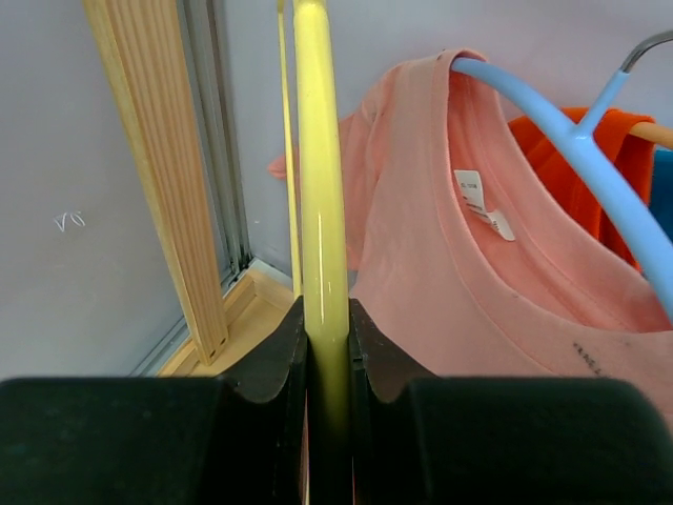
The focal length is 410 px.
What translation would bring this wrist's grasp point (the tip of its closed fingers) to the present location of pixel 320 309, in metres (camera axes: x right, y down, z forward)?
(-0.003, -0.005, -0.042)

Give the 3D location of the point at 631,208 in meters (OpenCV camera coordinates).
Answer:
(0.087, -0.014, 0.120)

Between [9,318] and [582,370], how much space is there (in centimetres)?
42.8

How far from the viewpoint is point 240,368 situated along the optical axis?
8.4 cm

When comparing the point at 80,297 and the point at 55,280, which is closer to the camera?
the point at 55,280

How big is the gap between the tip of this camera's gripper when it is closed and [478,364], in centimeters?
8.3

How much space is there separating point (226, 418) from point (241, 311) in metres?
0.586

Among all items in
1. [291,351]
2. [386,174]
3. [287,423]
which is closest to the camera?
[287,423]

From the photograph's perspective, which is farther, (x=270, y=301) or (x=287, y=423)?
(x=270, y=301)

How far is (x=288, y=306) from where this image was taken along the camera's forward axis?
61.9 cm

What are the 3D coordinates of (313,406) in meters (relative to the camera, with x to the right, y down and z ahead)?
(-0.006, 0.037, 0.102)

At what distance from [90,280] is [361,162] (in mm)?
299

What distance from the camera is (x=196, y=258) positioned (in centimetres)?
38.7

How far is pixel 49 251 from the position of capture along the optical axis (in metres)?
0.355

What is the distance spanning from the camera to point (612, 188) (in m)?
0.126

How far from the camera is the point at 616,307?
5.70 inches

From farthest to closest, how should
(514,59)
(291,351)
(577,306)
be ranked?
(514,59) → (577,306) → (291,351)

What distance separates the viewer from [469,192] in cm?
20.5

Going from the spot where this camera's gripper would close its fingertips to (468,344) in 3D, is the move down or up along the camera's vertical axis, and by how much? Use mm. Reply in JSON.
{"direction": "down", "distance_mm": 23}

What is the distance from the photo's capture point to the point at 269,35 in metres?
0.363

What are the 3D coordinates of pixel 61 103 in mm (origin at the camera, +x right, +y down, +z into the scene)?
(-202, -111, 296)

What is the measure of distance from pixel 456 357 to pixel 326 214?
0.130 m

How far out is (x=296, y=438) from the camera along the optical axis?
69 millimetres

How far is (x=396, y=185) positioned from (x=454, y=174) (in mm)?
82

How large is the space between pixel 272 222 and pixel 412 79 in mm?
362

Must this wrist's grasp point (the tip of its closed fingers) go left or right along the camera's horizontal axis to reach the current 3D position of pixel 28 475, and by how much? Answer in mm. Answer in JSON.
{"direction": "left", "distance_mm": 20}

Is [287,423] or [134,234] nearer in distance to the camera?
[287,423]
